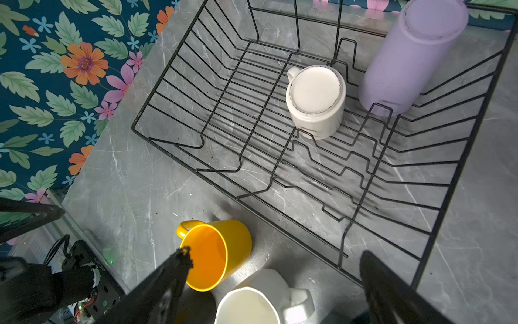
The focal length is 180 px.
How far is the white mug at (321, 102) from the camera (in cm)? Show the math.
Physical size ≈ 7.7 cm
Edges: (286, 102), (344, 102)
Size in pixels = 344 - 286 = 58 px
Depth = focal length * physical size / size in pixels = 180 * 7.7 / 58 = 23.9 cm
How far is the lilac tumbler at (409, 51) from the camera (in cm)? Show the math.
Physical size ≈ 6.5 cm
Edges: (386, 36), (435, 69)
Size in pixels = sqrt((435 - 386)^2 + (69 - 36)^2) = 59 px
Depth = focal length * physical size / size in pixels = 180 * 6.5 / 59 = 19.8 cm
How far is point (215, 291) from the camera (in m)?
0.338
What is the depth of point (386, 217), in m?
0.288
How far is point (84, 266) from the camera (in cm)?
40.4
